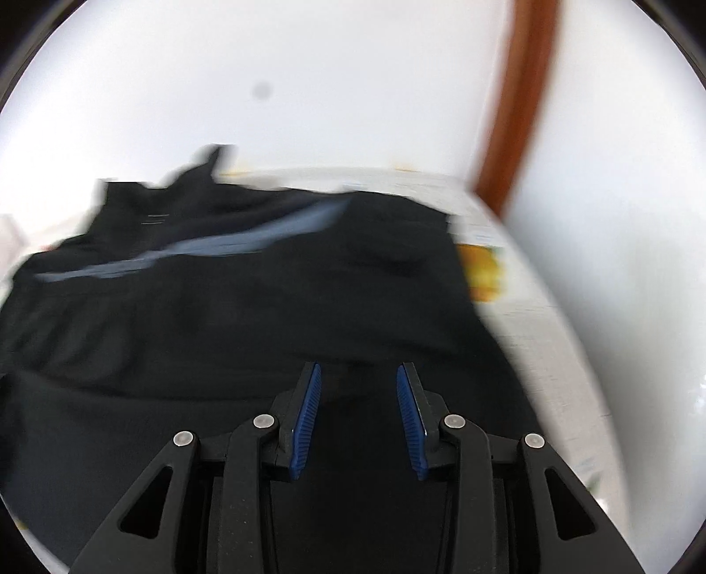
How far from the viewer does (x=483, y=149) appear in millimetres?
322

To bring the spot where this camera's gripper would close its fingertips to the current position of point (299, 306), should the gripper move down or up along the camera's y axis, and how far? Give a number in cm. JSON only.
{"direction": "up", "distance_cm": 3.2}

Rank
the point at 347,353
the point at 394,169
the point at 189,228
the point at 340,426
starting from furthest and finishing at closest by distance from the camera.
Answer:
the point at 394,169 > the point at 189,228 > the point at 347,353 > the point at 340,426

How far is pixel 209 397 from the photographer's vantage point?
0.140 meters

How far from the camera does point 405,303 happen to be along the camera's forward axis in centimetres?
19.8

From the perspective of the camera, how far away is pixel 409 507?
0.370ft

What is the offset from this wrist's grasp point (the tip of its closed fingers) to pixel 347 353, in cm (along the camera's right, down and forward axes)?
(-1.0, -0.2, 4.3)

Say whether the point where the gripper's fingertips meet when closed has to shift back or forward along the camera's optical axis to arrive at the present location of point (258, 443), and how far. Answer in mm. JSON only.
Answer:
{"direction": "back", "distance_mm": 67}

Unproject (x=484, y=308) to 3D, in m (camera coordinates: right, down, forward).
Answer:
(0.101, 0.007, 0.210)

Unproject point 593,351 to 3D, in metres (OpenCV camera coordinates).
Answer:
(0.285, 0.063, 0.241)

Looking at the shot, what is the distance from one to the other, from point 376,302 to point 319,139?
0.228 metres

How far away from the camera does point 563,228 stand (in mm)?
280

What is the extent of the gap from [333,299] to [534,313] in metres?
0.177

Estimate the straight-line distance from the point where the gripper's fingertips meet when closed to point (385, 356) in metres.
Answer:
0.047

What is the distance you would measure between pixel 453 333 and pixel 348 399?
0.089 metres

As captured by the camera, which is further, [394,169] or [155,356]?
[394,169]

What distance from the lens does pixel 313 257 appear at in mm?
215

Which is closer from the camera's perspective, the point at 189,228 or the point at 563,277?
the point at 189,228

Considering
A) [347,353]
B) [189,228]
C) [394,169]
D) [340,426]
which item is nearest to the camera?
[340,426]

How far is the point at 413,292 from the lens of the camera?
206mm

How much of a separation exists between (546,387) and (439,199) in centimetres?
25.0

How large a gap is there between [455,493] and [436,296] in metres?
0.168

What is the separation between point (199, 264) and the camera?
0.196 metres

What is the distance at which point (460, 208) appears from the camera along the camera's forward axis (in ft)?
1.019

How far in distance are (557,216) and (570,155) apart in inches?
3.45

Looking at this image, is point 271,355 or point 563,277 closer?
point 271,355

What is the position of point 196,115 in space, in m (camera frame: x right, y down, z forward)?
(-0.198, -0.221, 0.226)
